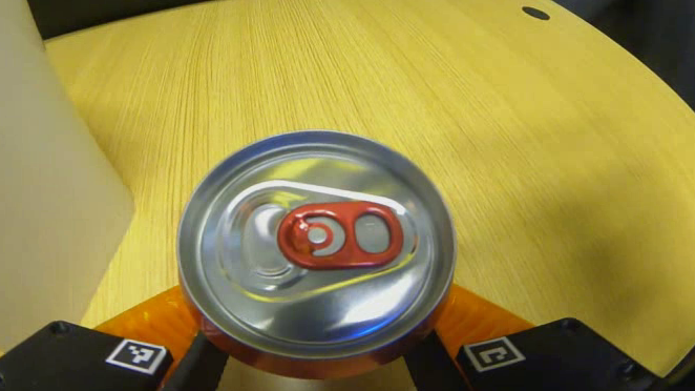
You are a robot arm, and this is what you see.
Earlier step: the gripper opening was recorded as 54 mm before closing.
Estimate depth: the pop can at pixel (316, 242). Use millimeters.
88 mm
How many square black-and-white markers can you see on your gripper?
There are two square black-and-white markers.
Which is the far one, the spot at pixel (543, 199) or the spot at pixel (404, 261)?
the spot at pixel (543, 199)
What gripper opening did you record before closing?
The recorded gripper opening was 54 mm.
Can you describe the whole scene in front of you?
A drink can with a silver lid and a red pull tab sits between the orange fingers of the gripper. Behind it is a light wood-grain tabletop with a curved edge and a dark round spot near the far side. A plain pale surface rises on the left, and the area beyond the table is dark.
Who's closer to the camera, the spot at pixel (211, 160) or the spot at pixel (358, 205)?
the spot at pixel (358, 205)
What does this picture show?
It shows a silver-topped drink can with a red pull tab held between orange gripper fingers above a light wood-grain table.
